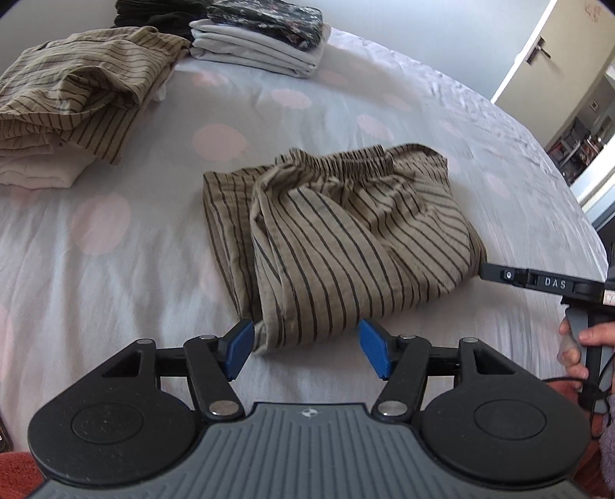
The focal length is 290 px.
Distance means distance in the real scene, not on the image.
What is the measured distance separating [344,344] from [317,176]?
0.160m

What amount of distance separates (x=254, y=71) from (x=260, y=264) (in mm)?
437

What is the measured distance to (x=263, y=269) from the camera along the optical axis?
205mm

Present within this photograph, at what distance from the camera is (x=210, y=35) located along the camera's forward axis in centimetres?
39.7

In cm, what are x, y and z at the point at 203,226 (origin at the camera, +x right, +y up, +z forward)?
(-9.9, 2.7, 25.6)

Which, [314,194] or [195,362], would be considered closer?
[195,362]

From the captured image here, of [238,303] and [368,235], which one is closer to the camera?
[238,303]

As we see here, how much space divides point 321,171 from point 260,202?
0.267ft

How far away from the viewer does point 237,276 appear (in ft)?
0.698

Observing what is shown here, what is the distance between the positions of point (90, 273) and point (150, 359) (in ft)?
0.607

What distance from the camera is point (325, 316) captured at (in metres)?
0.201

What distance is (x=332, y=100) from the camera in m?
0.462

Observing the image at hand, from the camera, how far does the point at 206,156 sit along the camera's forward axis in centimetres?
30.6

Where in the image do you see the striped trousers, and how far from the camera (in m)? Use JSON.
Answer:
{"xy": [338, 238], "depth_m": 0.231}

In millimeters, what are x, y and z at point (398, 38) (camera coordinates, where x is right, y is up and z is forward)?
(607, 1481, 1470)

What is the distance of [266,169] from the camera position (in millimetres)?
297

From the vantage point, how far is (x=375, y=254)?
22.9 centimetres

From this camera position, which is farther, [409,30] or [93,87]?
[409,30]
